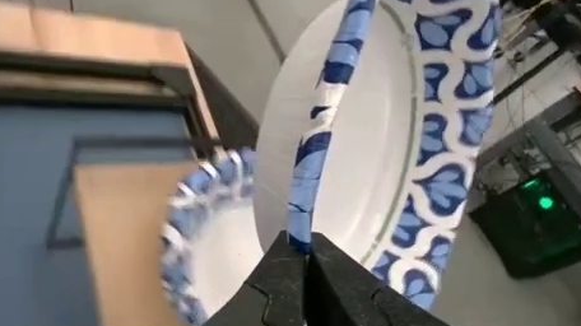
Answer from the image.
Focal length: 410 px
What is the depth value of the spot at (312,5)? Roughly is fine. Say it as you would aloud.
Two hundred ninety-five centimetres.
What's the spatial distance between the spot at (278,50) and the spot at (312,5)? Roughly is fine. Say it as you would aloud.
Seventy-eight centimetres.
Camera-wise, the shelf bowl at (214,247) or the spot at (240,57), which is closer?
The shelf bowl at (214,247).
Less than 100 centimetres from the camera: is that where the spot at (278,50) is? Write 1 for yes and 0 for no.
0
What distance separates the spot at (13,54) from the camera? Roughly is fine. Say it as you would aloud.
Forty-nine centimetres.
